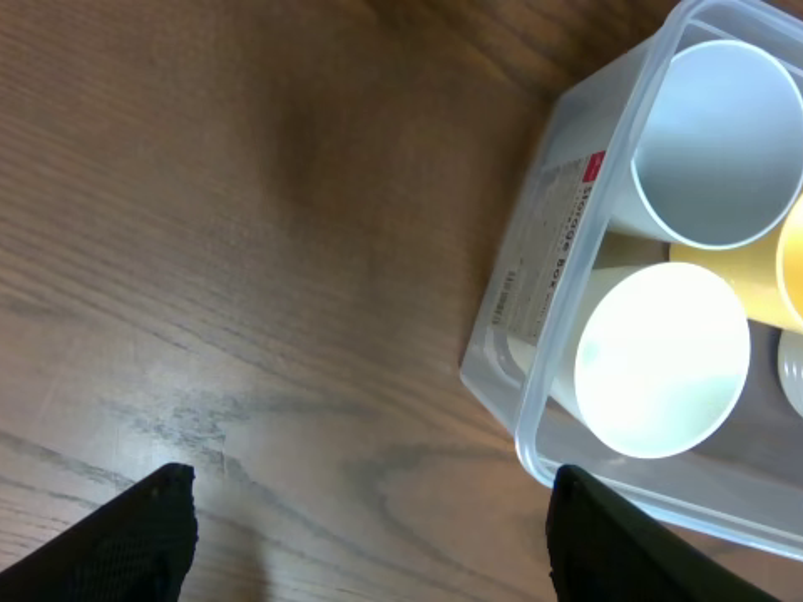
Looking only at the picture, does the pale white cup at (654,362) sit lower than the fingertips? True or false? False.
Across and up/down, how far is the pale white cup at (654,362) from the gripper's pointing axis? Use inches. Move 4.5 in to the right and 1.7 in down.
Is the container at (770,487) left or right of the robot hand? The container at (770,487)? right.
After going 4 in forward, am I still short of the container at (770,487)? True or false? True.
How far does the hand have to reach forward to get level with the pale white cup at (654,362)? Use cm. Approx. 11.1 cm.
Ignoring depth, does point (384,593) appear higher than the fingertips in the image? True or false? False.
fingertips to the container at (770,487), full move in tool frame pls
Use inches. Measured from the fingertips in gripper coordinates, the container at (770,487) lies 9.8 in to the right, 6.8 in down and 6.9 in forward.
